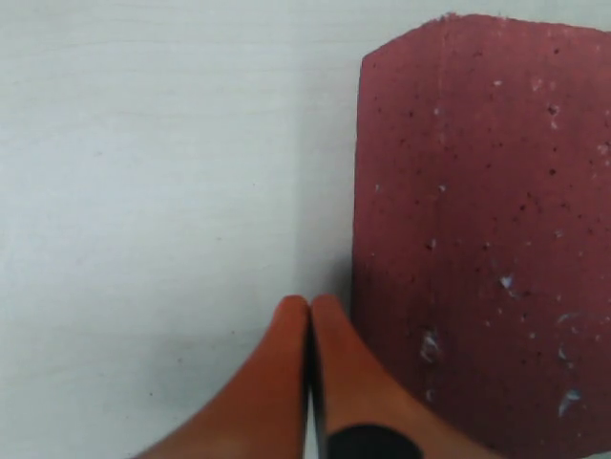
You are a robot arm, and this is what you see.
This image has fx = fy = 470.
How far left/right must the TCP travel to sit in line with the brick at (488, 238) (meters)?
0.039 to the right
